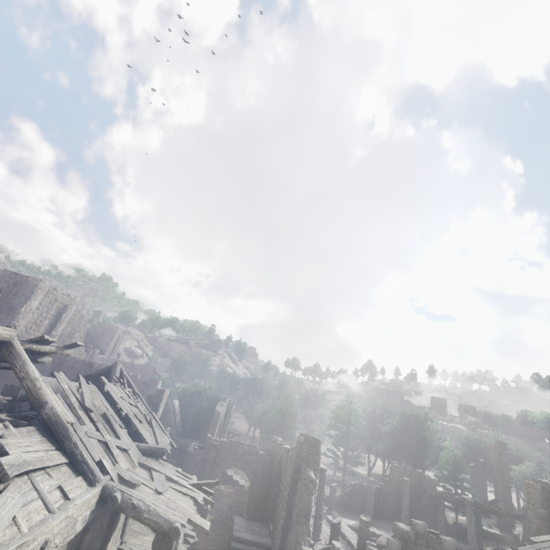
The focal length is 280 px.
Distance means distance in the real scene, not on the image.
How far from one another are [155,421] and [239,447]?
371 inches

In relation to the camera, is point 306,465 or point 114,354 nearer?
point 306,465

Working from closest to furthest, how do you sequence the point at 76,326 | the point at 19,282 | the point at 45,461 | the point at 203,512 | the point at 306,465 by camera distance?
1. the point at 45,461
2. the point at 306,465
3. the point at 203,512
4. the point at 19,282
5. the point at 76,326

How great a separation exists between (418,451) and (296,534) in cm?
4454

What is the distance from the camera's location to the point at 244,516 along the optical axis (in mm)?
20641

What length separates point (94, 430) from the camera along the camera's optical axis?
9.09 meters

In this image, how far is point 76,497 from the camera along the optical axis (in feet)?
21.7

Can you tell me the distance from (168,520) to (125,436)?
4333 mm

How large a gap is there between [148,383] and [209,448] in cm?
1850

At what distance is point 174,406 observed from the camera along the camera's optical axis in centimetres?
3572

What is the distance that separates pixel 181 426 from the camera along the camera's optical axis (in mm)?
39250

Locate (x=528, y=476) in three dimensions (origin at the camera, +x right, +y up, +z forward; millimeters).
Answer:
(42680, -33870, 46219)

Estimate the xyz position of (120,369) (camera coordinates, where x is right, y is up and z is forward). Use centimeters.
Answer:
(-943, -575, 1681)

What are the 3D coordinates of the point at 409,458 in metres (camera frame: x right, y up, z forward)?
(22.56, -30.77, 46.12)

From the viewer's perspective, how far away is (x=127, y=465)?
30.8ft

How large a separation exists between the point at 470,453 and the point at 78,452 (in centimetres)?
6715

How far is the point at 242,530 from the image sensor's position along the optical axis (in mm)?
16906

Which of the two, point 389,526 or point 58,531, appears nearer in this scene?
point 58,531

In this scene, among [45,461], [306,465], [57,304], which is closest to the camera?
[45,461]

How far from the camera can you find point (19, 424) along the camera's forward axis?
11.4m

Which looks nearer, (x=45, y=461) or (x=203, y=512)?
(x=45, y=461)

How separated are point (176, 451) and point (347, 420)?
75.1 ft

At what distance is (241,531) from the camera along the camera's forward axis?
1673 cm
